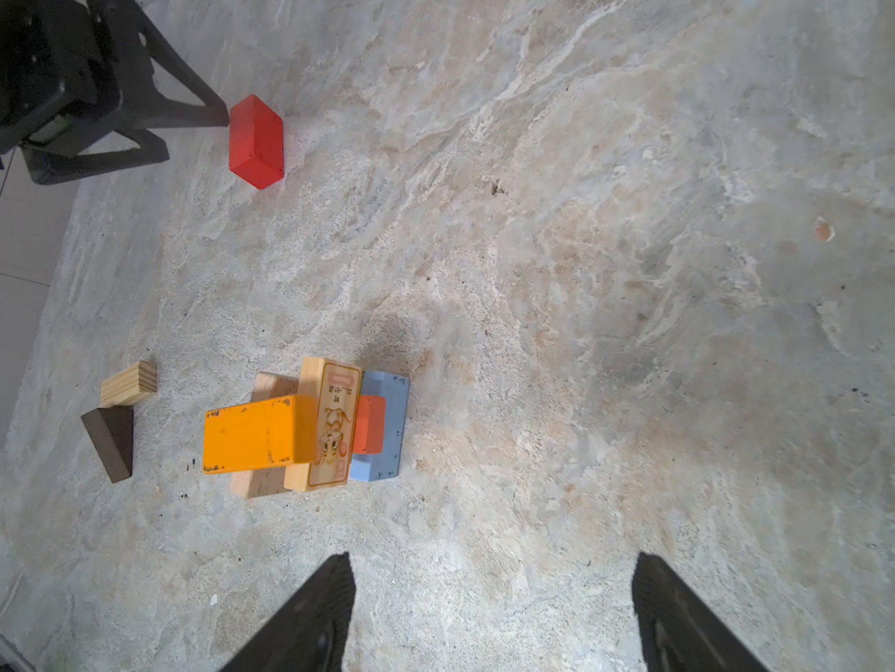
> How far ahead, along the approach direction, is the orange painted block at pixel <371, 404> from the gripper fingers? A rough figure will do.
115 mm
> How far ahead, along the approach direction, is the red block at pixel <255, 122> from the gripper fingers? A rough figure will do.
306 mm
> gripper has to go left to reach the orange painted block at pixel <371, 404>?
Yep
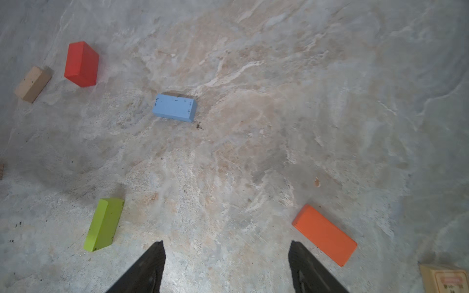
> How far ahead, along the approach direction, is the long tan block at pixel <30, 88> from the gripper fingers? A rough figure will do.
259 mm
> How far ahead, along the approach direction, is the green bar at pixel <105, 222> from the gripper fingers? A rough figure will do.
97 mm
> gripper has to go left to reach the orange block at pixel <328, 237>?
Nope
